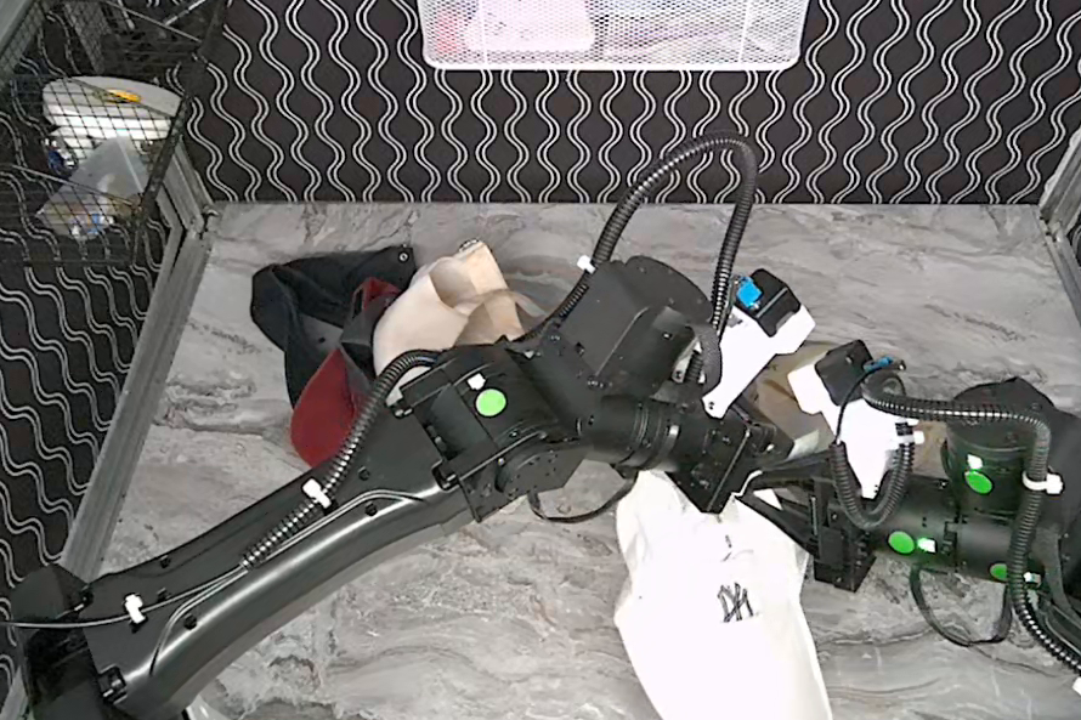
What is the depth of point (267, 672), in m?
0.85
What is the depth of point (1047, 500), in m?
0.47
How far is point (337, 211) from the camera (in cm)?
122.6
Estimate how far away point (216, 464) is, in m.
0.99
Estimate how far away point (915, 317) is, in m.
1.13
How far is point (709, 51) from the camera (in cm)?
92.2
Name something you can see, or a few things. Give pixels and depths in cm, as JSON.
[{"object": "navy baseball cap", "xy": [313, 299], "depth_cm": 99.6}]
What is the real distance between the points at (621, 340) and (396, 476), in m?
0.13
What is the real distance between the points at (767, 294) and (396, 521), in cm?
26.4
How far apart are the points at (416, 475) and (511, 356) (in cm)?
10.4
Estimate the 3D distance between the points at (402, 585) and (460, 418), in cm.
50.6
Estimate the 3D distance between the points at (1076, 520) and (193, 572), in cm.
45.4
